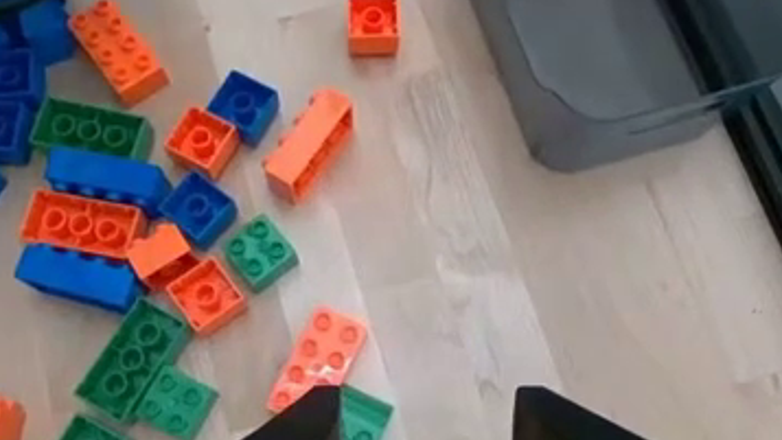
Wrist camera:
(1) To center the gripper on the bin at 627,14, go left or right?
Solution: right
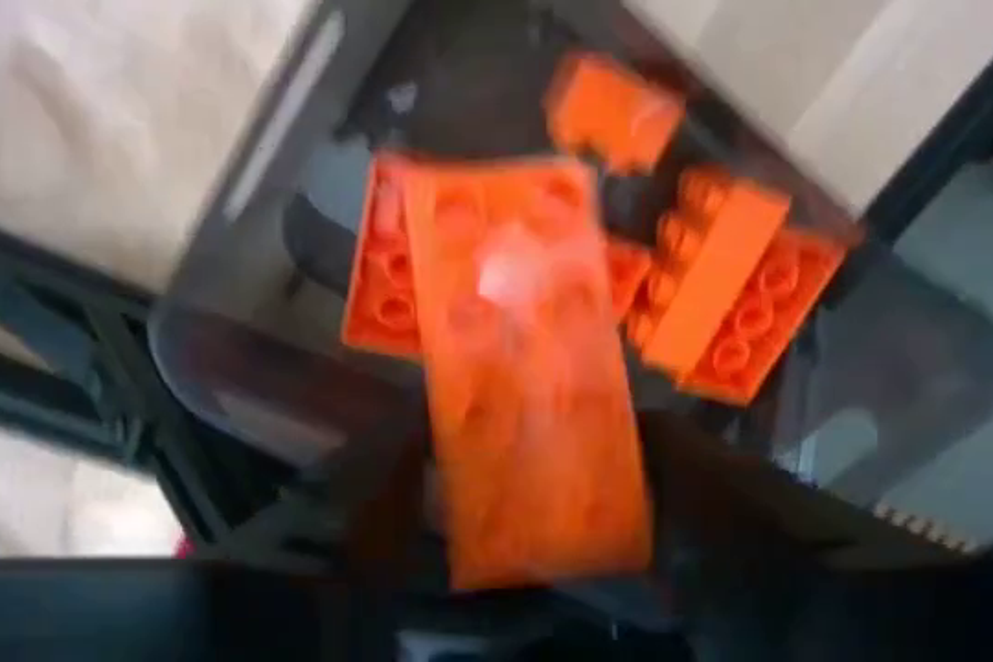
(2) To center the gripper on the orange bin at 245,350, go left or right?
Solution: left
